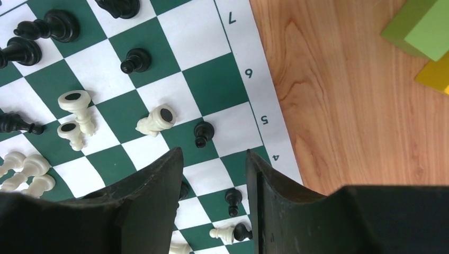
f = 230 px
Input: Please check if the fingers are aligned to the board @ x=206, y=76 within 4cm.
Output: yes
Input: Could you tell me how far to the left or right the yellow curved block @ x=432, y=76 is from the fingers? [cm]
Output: 13.7cm right
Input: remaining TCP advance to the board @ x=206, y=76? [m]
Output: around 0.045m
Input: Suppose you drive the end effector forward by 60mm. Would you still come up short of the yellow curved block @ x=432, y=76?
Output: no
